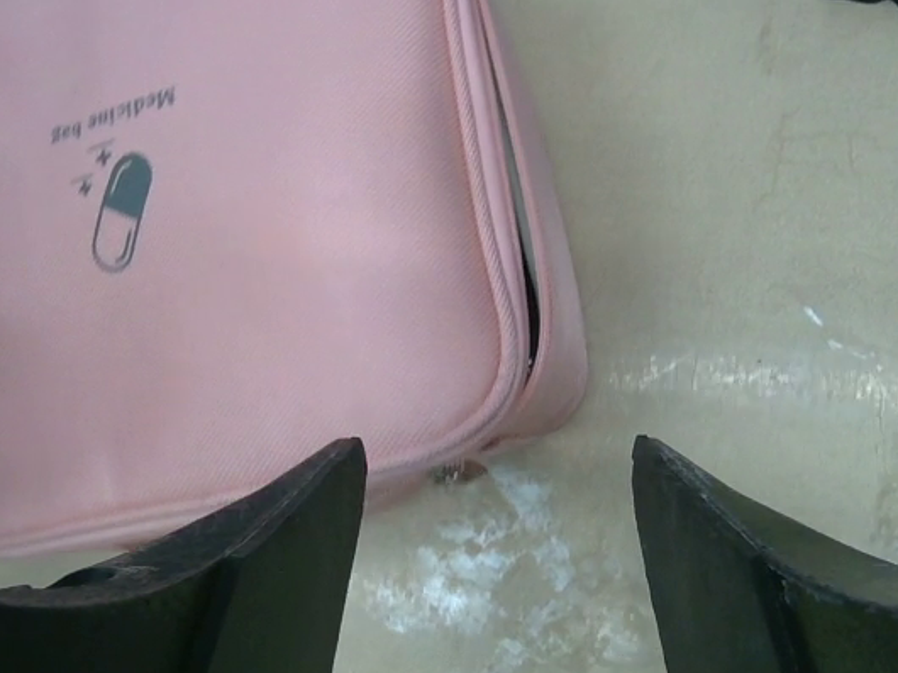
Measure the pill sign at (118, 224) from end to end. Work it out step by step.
True span ≈ 4.0 cm
Opposite edges: (107, 270), (136, 153)
Apparent span = sqrt((136 - 107)^2 + (270 - 153)^2) = 121 px
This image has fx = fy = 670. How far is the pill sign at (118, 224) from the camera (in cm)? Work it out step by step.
Depth = focal length * true span / apparent span = 670 * 4.0 / 121 = 22.1 cm
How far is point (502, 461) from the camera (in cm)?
28.8
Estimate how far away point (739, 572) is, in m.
0.081
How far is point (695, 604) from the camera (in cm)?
10.1
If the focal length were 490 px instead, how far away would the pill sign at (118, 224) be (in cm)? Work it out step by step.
Depth = focal length * true span / apparent span = 490 * 4.0 / 121 = 16.2 cm
